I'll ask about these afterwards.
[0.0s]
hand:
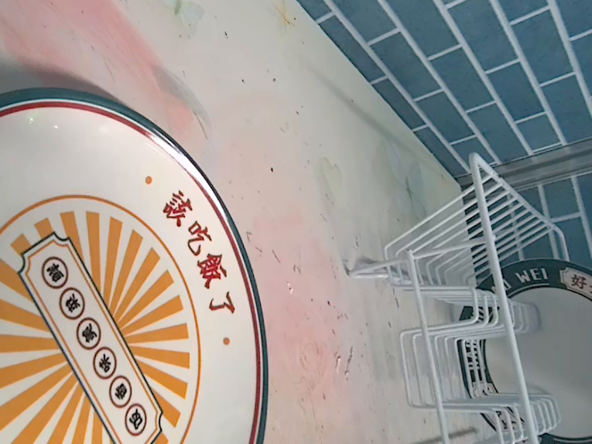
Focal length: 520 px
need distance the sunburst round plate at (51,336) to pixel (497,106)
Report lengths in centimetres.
64.7
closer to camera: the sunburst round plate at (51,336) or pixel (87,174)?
sunburst round plate at (51,336)
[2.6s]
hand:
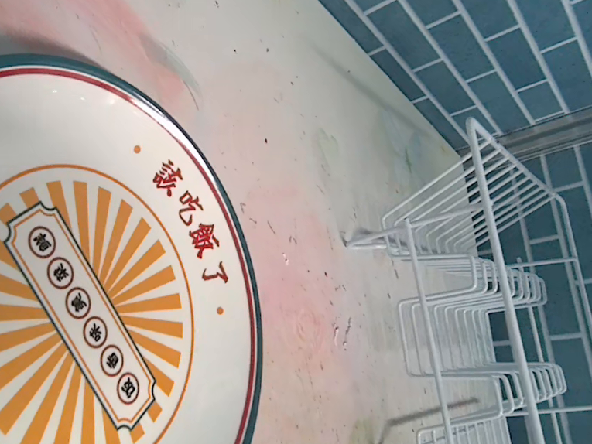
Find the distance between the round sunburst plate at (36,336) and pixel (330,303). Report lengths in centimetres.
24.3
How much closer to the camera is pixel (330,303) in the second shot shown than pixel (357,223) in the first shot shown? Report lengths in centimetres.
8.7
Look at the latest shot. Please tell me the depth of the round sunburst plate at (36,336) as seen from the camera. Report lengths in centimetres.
19.2
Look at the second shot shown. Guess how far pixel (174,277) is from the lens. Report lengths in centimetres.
26.3
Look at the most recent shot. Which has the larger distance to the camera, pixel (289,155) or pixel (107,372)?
pixel (289,155)
